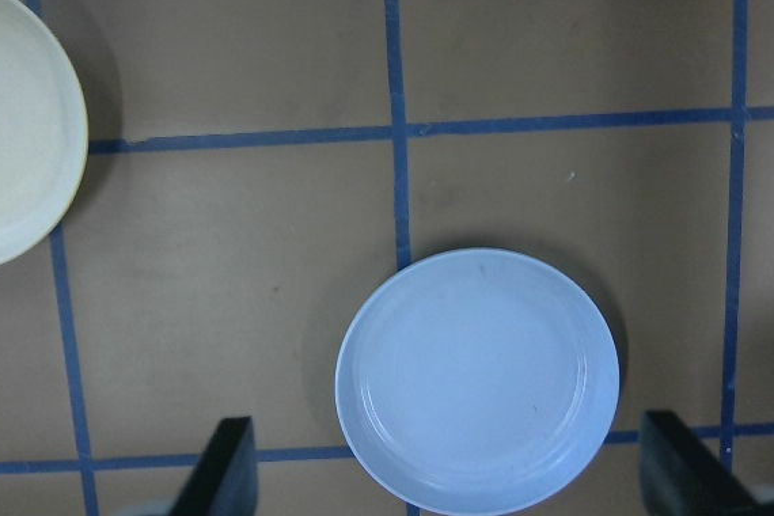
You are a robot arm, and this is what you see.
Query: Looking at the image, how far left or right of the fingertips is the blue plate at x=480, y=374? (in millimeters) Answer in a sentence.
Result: The TCP must translate sideways to align with the blue plate at x=480, y=374, by 49 millimeters to the right.
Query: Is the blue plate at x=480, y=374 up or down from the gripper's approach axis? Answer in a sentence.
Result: To aim directly at the blue plate at x=480, y=374, the end effector must shift, in its own frame, down.
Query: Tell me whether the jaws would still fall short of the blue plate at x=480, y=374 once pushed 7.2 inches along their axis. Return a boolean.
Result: true
